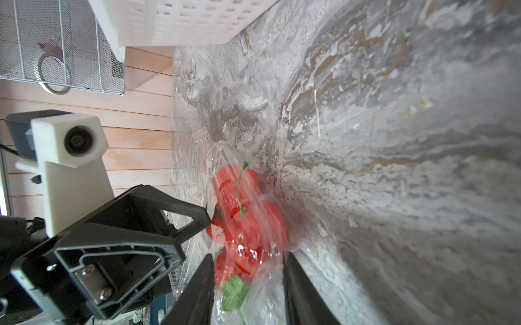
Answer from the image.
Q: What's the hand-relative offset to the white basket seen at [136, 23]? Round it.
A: left by 8 cm, up by 11 cm, forward by 8 cm
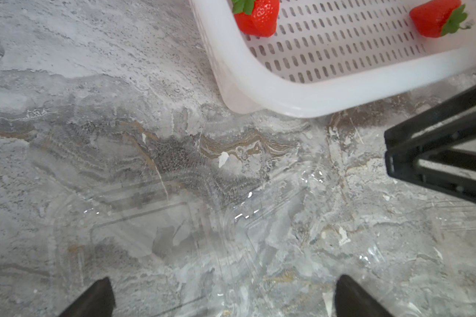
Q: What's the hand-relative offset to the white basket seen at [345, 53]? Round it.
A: right by 12 cm, up by 5 cm, forward by 20 cm
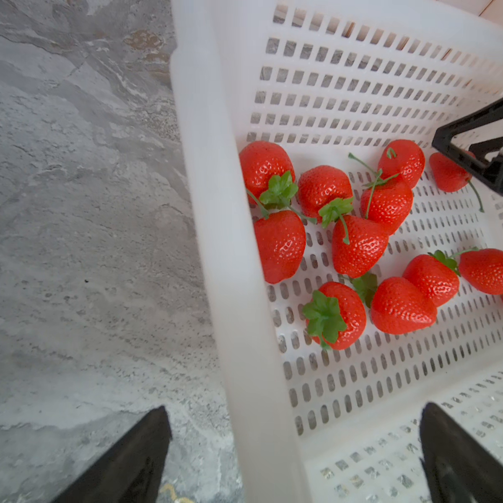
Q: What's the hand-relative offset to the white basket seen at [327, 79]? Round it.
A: right by 2 cm, up by 10 cm, forward by 13 cm
